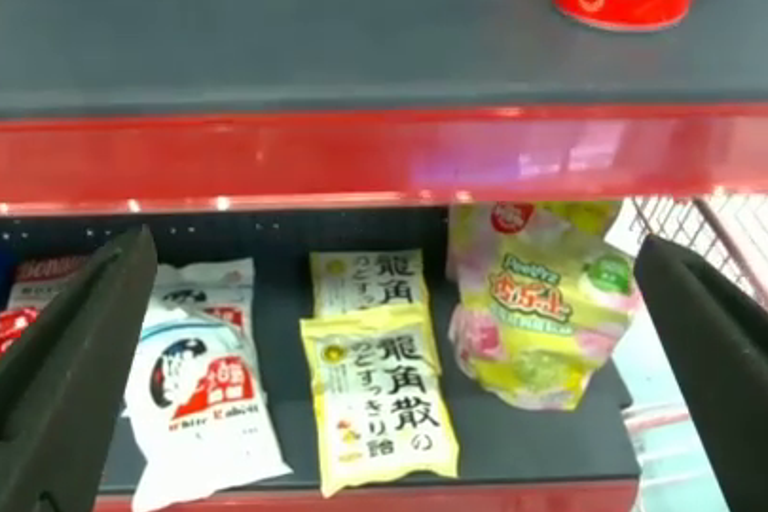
Question: I need the width of the yellow packet located at (385, 433).
Answer: 11.6 cm.

Question: What's the camera's distance to the white packet located at (196, 399)?
Answer: 54.4 cm.

